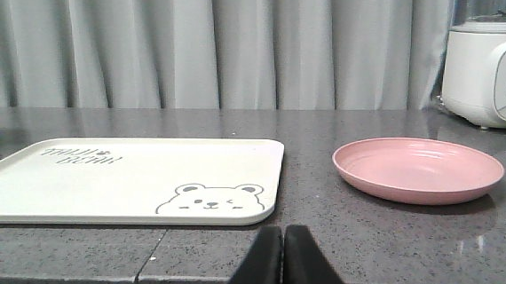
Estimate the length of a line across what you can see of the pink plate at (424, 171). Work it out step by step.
Physical size: about 18.6 cm
Edge pixels: (335, 164), (500, 177)
Apparent size = sqrt((500 - 335)^2 + (177 - 164)^2) = 166 px
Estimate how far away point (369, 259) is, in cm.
37.8
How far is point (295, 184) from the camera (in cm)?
53.9
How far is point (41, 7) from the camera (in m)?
0.931
